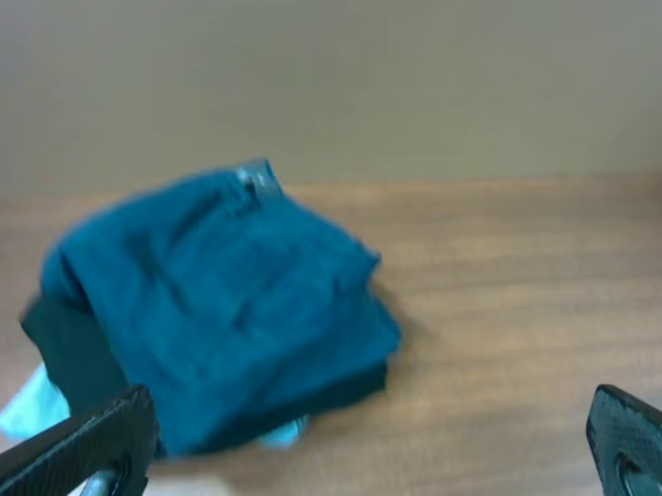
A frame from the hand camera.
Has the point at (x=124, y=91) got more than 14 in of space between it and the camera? Yes.
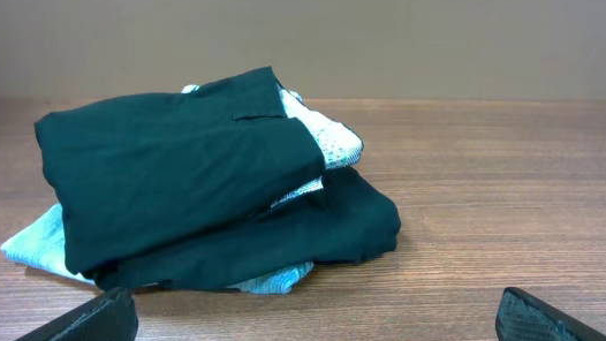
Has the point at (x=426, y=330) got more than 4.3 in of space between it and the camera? Yes.
